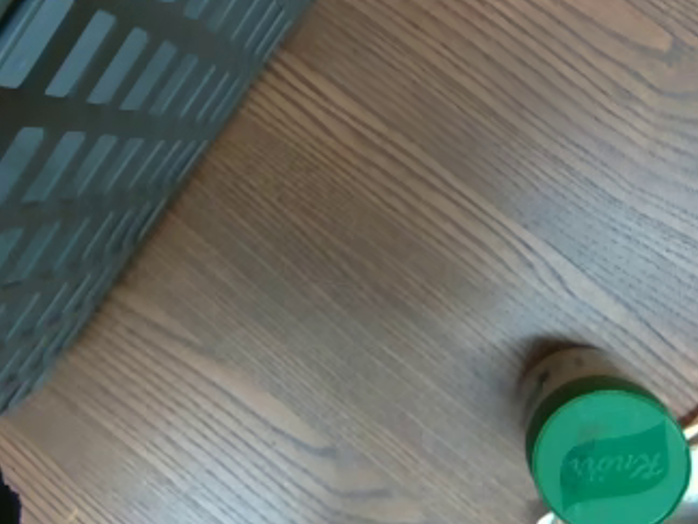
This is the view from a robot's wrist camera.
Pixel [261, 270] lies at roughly 0.40 metres from the camera.
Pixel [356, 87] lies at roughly 0.38 metres from the camera.
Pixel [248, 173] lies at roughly 0.40 metres from the camera.
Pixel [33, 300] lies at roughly 0.28 metres from the camera.
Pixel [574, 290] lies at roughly 0.38 metres from the camera.
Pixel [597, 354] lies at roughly 0.38 metres from the camera.
